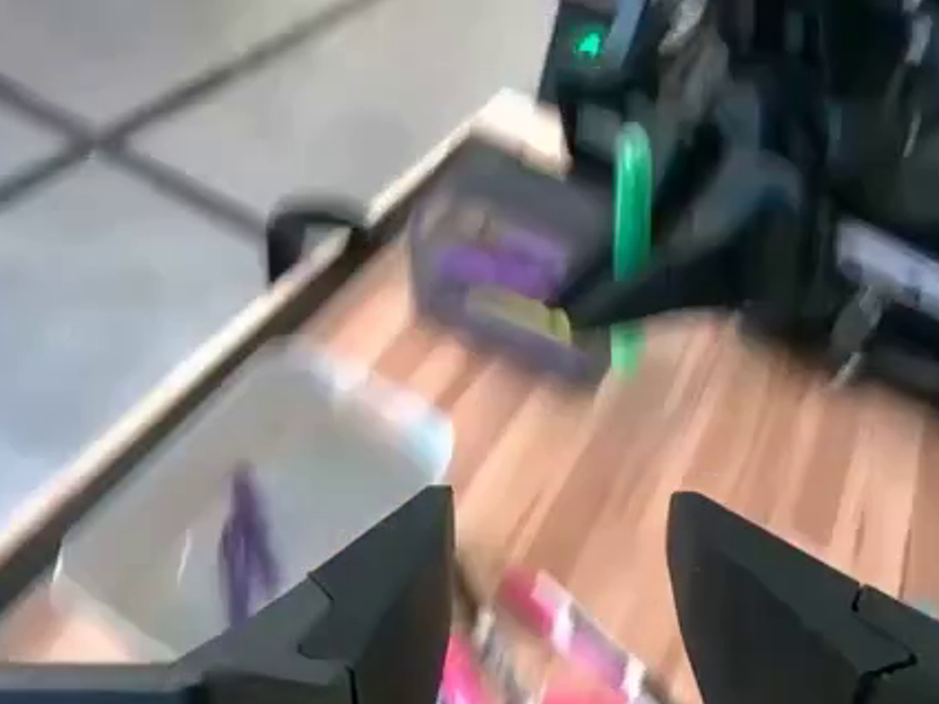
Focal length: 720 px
- Looking at the image, how far left or right of the fingertips is the green marker seen at x=632, y=209, in centimetres?
- right 2.9 cm
- Identify whether the purple marker seen at x=251, y=541 is left or right of the gripper in the image.
- left
- Tell me whether the green marker seen at x=632, y=209 is above or below the gripper axis in the wrist view, and how far. Report lengths in centimetres.
- up 3.5 cm
